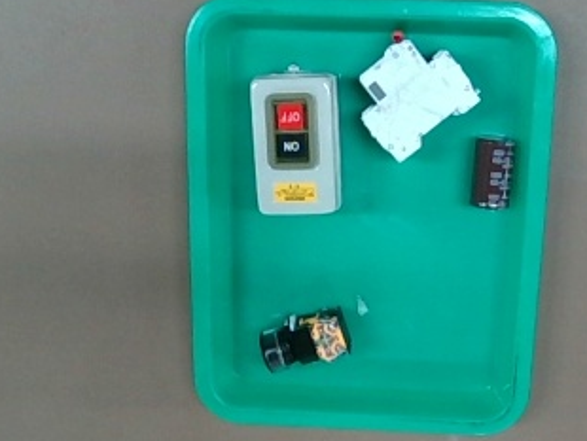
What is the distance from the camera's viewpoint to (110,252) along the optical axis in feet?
2.012

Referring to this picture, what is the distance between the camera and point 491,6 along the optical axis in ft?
1.636

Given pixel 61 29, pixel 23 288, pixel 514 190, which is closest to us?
pixel 514 190

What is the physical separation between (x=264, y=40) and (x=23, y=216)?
244mm

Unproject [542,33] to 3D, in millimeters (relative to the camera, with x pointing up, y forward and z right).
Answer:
(130, 492, 173)

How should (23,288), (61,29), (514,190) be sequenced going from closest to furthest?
(514,190), (61,29), (23,288)

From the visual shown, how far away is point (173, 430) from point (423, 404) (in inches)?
8.54

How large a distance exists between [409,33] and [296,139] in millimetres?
117

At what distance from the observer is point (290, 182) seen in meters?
0.522

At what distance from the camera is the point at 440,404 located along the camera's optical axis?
1.915ft

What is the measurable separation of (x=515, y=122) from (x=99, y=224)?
0.337 meters

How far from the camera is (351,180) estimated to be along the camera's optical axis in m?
0.566

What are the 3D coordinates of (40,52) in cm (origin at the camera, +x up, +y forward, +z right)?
(12.9, 58.2, -19.1)

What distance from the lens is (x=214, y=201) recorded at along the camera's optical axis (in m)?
0.566

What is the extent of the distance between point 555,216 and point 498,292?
7.4 centimetres

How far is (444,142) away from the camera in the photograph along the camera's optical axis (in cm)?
54.7

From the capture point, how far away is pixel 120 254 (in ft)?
2.008

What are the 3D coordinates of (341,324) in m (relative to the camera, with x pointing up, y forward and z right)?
(-0.081, 0.576, 0.039)

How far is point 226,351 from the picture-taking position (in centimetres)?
60.2

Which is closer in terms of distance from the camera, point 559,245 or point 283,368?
point 559,245

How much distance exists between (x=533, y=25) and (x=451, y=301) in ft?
0.726

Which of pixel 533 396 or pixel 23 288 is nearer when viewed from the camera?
pixel 533 396

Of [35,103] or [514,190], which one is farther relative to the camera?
[35,103]
